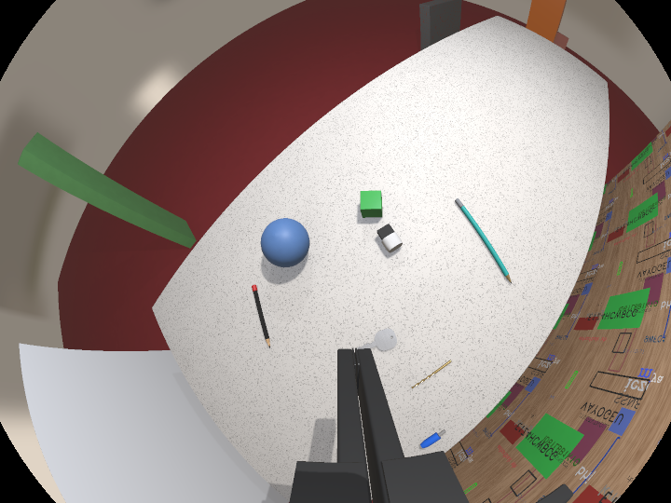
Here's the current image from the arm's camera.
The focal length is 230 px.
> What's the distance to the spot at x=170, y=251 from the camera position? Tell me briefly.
The camera is 141.1 cm from the spot at x=170, y=251.
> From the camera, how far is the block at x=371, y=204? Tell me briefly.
Around 30.2 cm.
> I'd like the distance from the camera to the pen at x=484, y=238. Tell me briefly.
Close to 27.5 cm.
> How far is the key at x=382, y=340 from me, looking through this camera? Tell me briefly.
Looks like 27.7 cm.
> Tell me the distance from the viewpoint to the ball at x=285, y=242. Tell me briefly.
The camera is 27.8 cm from the ball at x=285, y=242.
